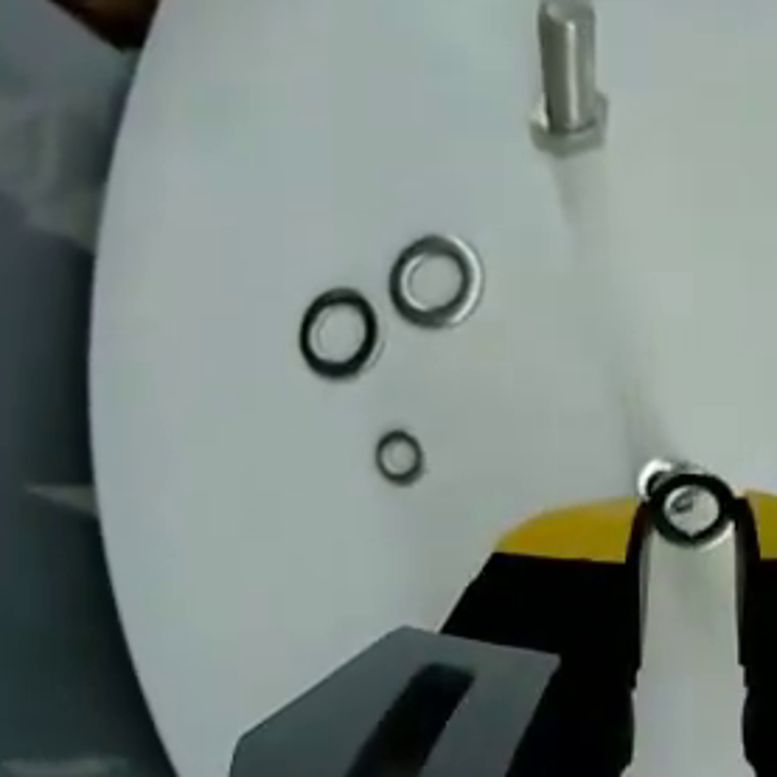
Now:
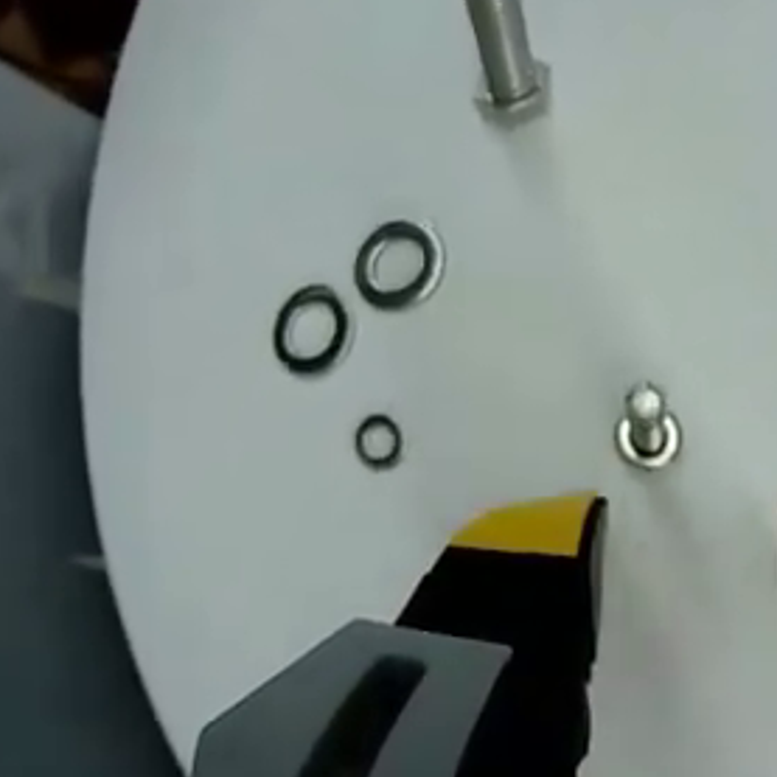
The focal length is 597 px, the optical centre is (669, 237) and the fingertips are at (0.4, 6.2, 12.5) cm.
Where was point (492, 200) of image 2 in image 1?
[535, 226]
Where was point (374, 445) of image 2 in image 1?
[394, 460]
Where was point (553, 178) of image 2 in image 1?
[600, 212]
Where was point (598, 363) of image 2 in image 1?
[620, 393]
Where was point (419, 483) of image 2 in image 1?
[436, 501]
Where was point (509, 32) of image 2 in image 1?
[577, 66]
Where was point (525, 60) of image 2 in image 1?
[588, 93]
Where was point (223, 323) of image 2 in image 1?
[248, 317]
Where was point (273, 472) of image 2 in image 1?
[288, 471]
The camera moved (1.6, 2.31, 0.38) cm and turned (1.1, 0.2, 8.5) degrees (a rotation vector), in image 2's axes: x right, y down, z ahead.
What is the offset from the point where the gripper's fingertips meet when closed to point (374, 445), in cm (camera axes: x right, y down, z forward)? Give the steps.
Same point in image 1: (394, 460)
Lens distortion: too large to triangulate
Depth by eye: about 17.4 cm
Right of the camera: about -9.9 cm
Down from the camera: about 7.0 cm
Offset = (right, down, depth) - fingertips = (-9.9, 7.0, 17.4) - (0.4, 6.2, 12.5) = (-10.3, 0.8, 4.9) cm
Between the fingers? no
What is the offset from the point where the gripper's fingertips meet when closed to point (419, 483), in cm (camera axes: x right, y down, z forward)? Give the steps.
Same point in image 1: (436, 501)
Lens distortion: too large to triangulate
Depth by eye: about 16.9 cm
Right of the camera: about -8.1 cm
Down from the camera: about 8.0 cm
Offset = (right, down, depth) - fingertips = (-8.1, 8.0, 16.9) - (0.4, 6.2, 12.5) = (-8.5, 1.8, 4.4) cm
Between the fingers? no
